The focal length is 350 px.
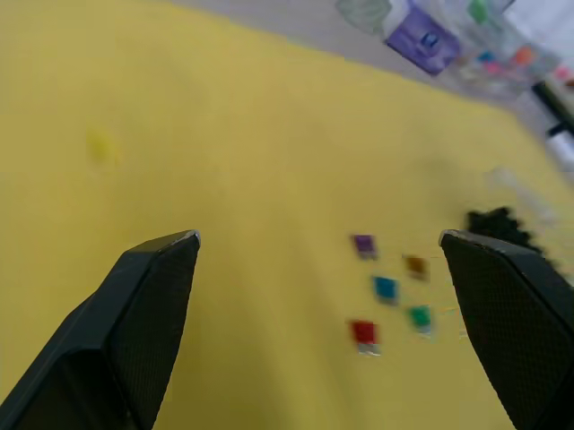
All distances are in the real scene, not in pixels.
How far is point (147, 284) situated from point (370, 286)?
18.2 cm

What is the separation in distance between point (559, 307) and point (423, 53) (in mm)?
631

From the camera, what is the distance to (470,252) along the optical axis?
0.09 m

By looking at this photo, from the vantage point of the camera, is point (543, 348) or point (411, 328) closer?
point (543, 348)

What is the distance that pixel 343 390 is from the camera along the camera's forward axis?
17.4 centimetres

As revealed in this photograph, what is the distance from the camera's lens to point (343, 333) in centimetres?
19.4

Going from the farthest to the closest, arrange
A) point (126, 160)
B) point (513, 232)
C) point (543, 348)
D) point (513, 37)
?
point (513, 37) > point (513, 232) > point (126, 160) > point (543, 348)

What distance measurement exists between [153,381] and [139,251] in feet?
0.09

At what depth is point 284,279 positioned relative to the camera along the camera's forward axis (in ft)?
0.64

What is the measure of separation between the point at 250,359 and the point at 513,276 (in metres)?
0.12

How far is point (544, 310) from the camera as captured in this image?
6.1 cm

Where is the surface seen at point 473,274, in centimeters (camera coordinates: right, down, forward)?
(4.7, 1.5, 8.5)

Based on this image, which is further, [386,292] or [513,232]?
[513,232]

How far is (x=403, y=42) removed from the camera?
577mm

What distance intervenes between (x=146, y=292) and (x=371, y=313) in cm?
17.3

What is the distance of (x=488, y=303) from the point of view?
7.8cm

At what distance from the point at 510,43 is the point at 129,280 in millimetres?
775

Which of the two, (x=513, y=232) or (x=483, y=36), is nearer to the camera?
(x=513, y=232)

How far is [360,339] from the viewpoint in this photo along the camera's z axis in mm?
197

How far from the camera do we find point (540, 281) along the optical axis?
2.61 inches

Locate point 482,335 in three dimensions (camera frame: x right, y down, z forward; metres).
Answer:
(0.047, 0.029, 0.080)

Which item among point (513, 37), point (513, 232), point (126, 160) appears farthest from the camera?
point (513, 37)

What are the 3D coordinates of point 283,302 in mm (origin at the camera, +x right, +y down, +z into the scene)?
(1, 48, 187)
